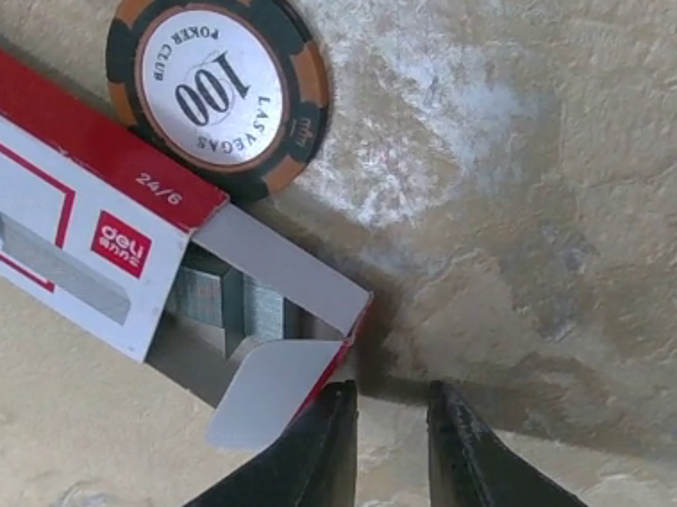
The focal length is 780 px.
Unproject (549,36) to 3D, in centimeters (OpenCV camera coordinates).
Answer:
(3.1, -3.1, 11.3)

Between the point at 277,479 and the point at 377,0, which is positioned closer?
the point at 277,479

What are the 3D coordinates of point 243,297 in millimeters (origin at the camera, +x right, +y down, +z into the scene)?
(-17, 8, 142)

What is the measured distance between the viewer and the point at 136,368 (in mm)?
174

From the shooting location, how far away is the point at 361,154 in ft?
0.431

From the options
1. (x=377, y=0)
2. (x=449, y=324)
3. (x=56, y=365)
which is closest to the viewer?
(x=377, y=0)

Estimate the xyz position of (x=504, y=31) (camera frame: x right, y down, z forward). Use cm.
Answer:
(2.5, -3.2, 11.5)

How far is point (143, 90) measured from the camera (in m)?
0.138

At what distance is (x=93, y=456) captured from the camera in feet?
0.637

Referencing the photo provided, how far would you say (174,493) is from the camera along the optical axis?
0.190 meters

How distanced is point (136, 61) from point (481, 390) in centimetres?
8.5

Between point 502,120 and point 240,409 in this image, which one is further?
point 240,409

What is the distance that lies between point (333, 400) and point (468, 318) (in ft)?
0.094

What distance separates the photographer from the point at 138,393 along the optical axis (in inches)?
7.00

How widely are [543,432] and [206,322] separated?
6.7cm

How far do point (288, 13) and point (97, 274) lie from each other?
56mm

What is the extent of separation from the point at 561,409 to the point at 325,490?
6.0 cm

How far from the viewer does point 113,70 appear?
0.453ft

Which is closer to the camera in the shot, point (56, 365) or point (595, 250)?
point (595, 250)

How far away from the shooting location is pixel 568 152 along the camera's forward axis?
0.119m

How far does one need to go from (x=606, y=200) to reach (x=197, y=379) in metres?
0.081

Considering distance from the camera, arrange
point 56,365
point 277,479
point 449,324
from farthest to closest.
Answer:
point 56,365 > point 449,324 > point 277,479

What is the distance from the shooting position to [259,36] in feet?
0.412
